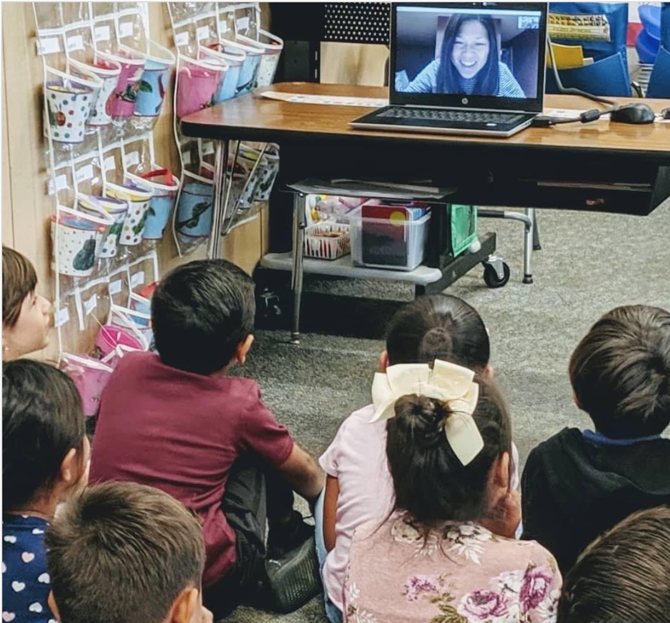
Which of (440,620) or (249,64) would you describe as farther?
(249,64)

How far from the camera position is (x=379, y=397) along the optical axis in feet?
4.77

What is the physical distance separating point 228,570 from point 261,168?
1.51 metres

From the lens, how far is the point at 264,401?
2875 mm

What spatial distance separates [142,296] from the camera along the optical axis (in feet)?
9.52

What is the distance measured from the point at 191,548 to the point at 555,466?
2.12ft

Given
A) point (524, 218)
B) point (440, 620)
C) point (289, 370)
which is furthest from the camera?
point (524, 218)

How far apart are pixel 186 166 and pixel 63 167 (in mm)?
587

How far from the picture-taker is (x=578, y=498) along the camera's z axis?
1670mm

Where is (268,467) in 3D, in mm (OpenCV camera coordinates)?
(-115, 268, 1982)

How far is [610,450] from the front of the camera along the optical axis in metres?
1.68

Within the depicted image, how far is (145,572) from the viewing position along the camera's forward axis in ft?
4.05

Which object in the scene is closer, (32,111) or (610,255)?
(32,111)

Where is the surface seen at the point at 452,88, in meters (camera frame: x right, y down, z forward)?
(0.28, -0.54, 2.80)

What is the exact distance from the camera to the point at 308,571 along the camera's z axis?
6.89 feet

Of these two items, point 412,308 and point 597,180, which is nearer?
point 412,308

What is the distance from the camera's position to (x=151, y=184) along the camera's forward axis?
2.77m

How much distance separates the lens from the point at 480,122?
2.66 m

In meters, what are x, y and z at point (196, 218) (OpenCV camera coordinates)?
(-0.36, -0.24, 3.02)

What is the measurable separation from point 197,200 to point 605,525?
1636 millimetres

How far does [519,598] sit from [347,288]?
2.35 meters

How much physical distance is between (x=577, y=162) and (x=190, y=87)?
3.29 feet

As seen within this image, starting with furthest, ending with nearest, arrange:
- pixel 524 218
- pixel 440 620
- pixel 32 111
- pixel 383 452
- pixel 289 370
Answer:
pixel 524 218 > pixel 289 370 > pixel 32 111 > pixel 383 452 > pixel 440 620
